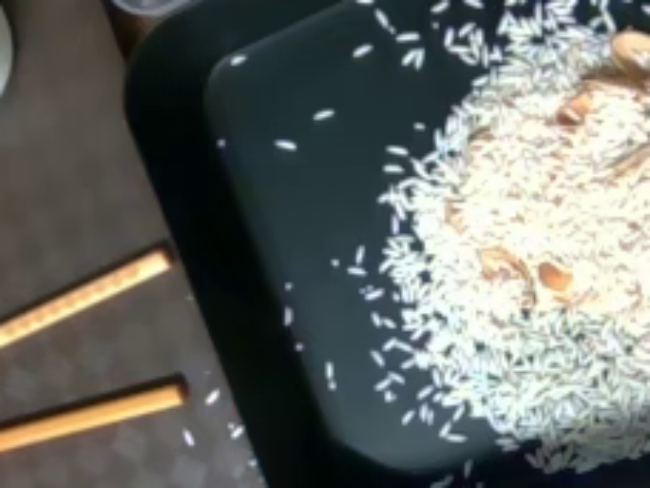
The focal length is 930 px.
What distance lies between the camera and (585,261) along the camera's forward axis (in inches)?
11.27

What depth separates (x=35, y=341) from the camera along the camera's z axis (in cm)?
34.4

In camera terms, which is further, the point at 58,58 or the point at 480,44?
the point at 58,58

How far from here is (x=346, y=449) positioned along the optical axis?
1.038ft

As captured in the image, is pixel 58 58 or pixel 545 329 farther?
pixel 58 58

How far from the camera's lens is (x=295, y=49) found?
1.005ft

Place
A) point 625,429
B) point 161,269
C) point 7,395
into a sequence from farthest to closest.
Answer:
point 7,395 > point 161,269 > point 625,429

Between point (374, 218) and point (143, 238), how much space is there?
3.31 inches

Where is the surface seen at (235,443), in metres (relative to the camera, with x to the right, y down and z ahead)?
(-0.032, 0.070, 0.326)

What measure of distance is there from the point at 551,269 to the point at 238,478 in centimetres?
13.1

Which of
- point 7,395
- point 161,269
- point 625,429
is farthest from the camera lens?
point 7,395

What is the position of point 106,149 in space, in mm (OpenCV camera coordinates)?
(-78, -34, 328)

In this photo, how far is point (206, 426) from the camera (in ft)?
1.079

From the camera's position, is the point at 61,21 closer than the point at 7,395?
Yes

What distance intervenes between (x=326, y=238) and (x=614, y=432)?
0.359 ft

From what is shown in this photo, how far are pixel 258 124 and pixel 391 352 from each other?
0.089 metres

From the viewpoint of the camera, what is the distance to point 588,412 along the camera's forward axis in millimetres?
292

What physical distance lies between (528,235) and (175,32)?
0.130 m

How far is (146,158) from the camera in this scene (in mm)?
298

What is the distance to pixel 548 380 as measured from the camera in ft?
0.965

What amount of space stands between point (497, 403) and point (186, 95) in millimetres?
144

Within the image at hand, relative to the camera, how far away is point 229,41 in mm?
307

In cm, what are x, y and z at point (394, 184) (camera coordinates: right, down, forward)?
(2.2, -1.9, 30.2)
